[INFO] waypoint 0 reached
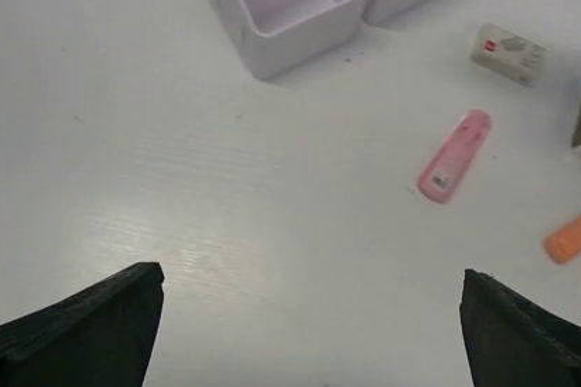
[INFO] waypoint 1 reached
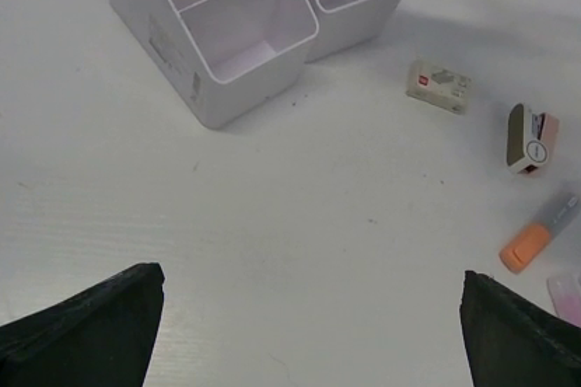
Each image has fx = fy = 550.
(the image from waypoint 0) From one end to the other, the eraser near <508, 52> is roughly 57 millimeters.
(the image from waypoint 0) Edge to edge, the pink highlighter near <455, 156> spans 28 millimeters.
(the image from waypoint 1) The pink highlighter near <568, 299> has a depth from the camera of 469 millimeters.
